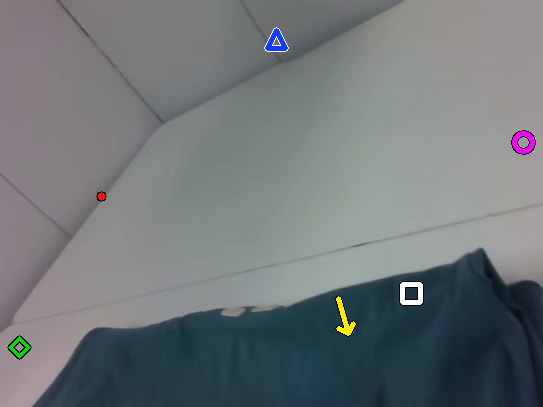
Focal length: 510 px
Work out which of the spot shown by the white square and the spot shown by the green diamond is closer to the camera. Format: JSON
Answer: {"value": "spot shown by the white square"}
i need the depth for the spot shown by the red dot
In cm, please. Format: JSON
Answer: {"value_cm": 113.9}
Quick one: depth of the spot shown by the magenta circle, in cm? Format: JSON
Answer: {"value_cm": 44.9}
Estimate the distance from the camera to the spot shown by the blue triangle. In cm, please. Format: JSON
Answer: {"value_cm": 102.0}
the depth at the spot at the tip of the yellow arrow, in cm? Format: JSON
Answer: {"value_cm": 40.1}
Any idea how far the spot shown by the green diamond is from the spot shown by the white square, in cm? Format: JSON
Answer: {"value_cm": 66.0}
